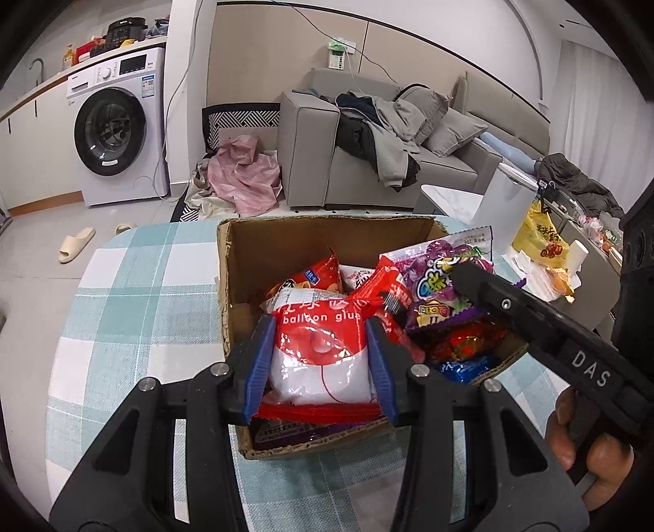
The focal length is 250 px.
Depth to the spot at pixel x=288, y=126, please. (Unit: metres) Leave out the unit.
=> 1.458
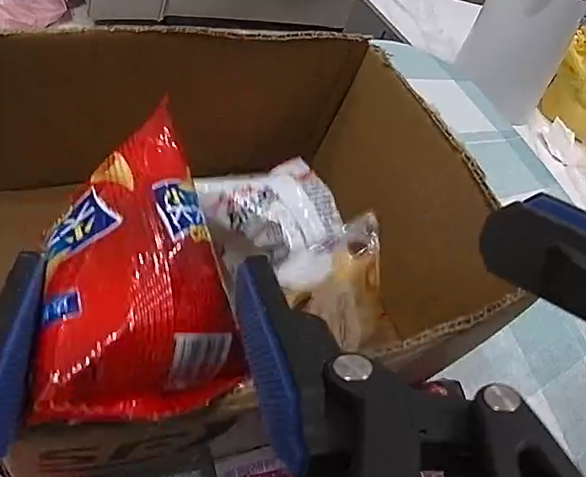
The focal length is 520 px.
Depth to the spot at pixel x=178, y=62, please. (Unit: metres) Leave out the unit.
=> 0.276
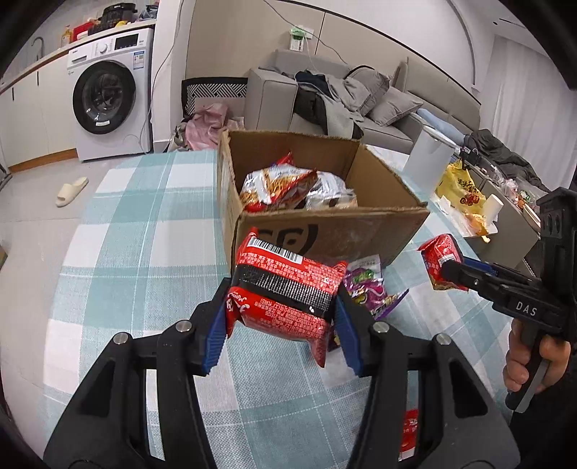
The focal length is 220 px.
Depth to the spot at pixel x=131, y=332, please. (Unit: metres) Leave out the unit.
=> 0.196
